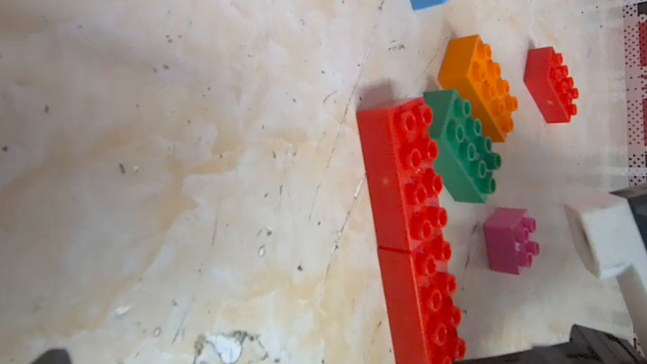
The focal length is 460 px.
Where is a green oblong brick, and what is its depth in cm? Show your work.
Position in the image: (464, 148)
Edges: (456, 91), (474, 204)
Size in the image = sqrt((474 - 456)^2 + (204 - 91)^2) = 114 px
Actual size: about 6.8 cm
Depth = focal length * actual size / size in the image = 460 * 6.8 / 114 = 27.4 cm
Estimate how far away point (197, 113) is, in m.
0.16
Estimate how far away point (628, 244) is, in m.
0.20
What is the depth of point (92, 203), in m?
0.13
